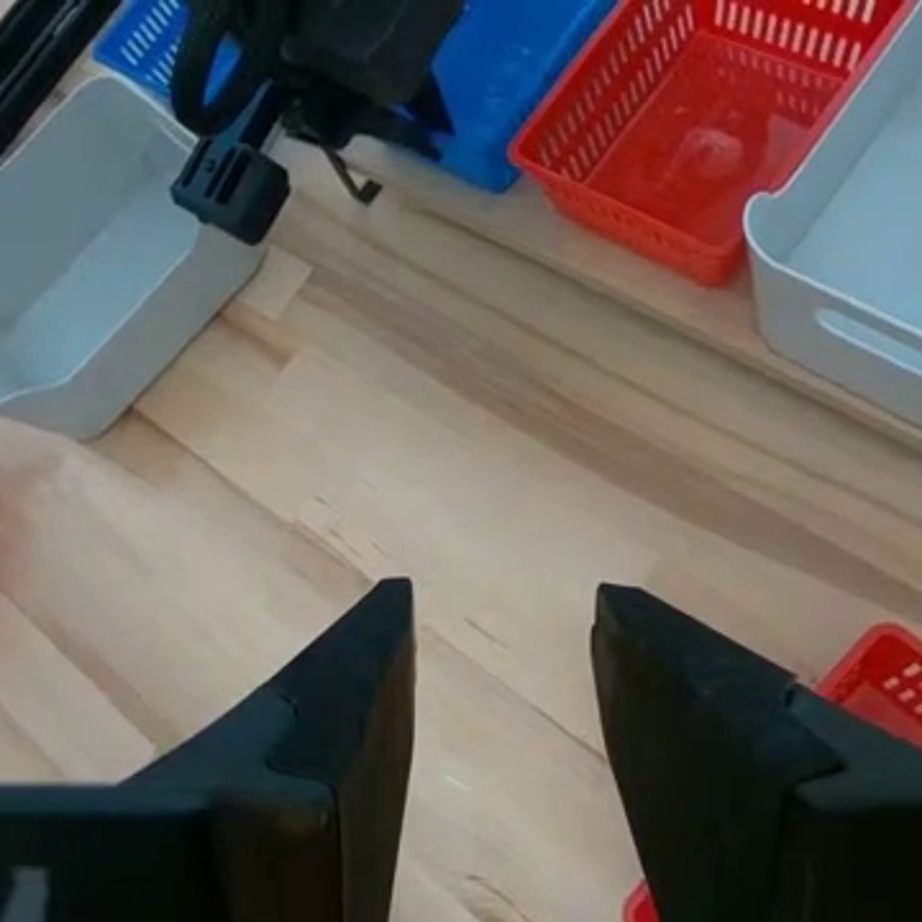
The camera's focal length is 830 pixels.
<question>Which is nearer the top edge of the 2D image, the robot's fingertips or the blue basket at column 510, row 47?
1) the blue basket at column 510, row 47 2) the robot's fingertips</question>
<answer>1</answer>
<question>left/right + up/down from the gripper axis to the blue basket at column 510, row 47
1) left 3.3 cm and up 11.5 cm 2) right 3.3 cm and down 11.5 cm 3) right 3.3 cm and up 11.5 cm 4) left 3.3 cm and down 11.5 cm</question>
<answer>3</answer>
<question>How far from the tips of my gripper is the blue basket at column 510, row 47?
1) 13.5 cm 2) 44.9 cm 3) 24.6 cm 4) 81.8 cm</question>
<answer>2</answer>
